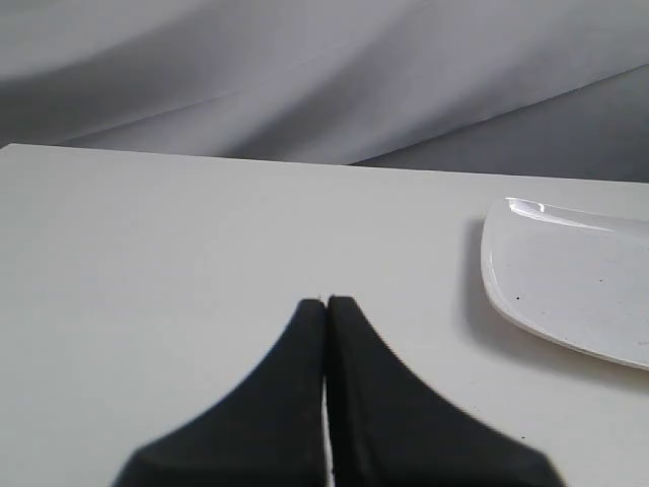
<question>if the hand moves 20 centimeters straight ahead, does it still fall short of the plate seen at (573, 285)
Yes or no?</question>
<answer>yes</answer>
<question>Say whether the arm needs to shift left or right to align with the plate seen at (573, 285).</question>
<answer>right</answer>
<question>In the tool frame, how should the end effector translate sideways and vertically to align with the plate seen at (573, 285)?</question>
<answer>right by 21.8 centimeters; down by 13.6 centimeters</answer>
